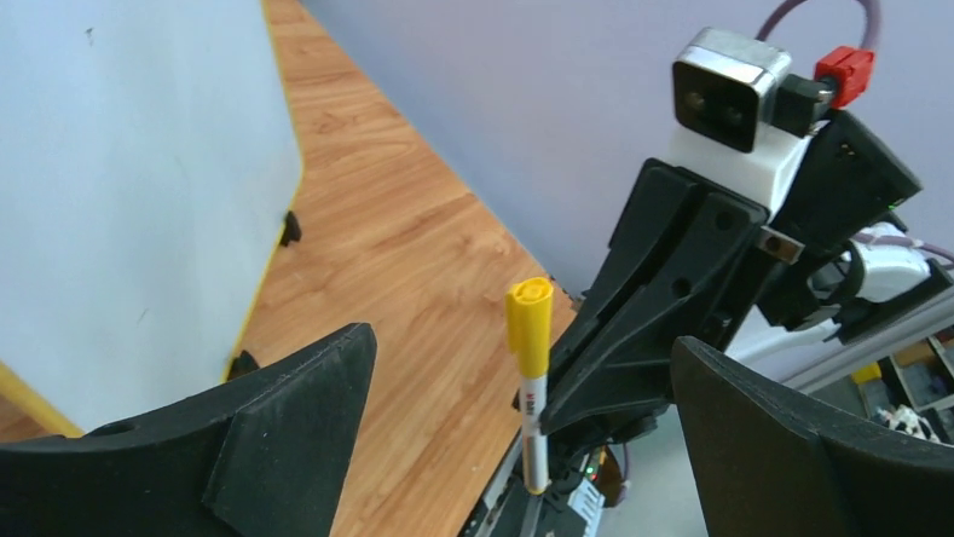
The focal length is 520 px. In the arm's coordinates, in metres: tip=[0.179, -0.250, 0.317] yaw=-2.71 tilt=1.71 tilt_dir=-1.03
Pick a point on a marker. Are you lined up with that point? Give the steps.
Marker: pixel (528, 298)
Where the gripper would land if lowered straight down: below the image
Error right in the image ~ 0.000 m
Error up in the image ~ 0.014 m
Image right, in the arm's axes = (cos(yaw), sin(yaw)) = (cos(-2.71), sin(-2.71)) = (-0.908, -0.418)
Image up, in the arm's axes = (-sin(yaw), cos(yaw)) = (0.418, -0.908)
Move = error right * image right + error up * image up = 0.000 * (-0.908, -0.418) + 0.014 * (0.418, -0.908) = (0.006, -0.013) m
New position = tip + move = (0.179, -0.250) + (0.006, -0.013) = (0.185, -0.263) m
Length of the move = sqrt(0.006**2 + (-0.013)**2) = 0.014 m
Lined up (within 0.02 m)? 0.014 < 0.02, so yes
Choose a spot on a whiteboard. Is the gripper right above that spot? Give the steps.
Whiteboard: pixel (151, 160)
Where the gripper would land if lowered straight down: below the image
Error right in the image ~ -0.147 m
Error up in the image ~ 0.149 m
Image right, in the arm's axes = (cos(yaw), sin(yaw)) = (cos(-2.71), sin(-2.71)) = (-0.908, -0.418)
Image up, in the arm's axes = (-sin(yaw), cos(yaw)) = (0.418, -0.908)
Move = error right * image right + error up * image up = -0.147 * (-0.908, -0.418) + 0.149 * (0.418, -0.908) = (0.196, -0.074) m
New position = tip + move = (0.179, -0.250) + (0.196, -0.074) = (0.375, -0.324) m
Length of the move = sqrt(0.196**2 + (-0.074)**2) = 0.210 m
Lined up (within 0.02 m)? 0.210 >= 0.02, so no
